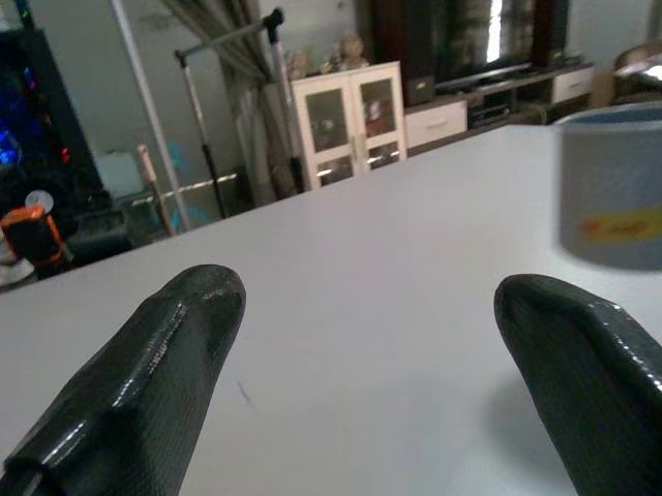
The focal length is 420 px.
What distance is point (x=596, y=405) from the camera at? 2.7 inches.
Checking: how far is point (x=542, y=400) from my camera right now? 3.3 inches.
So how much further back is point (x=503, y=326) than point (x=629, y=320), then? 1.3 inches.
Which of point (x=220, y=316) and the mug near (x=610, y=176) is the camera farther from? The mug near (x=610, y=176).
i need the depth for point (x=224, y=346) 3.7 inches.
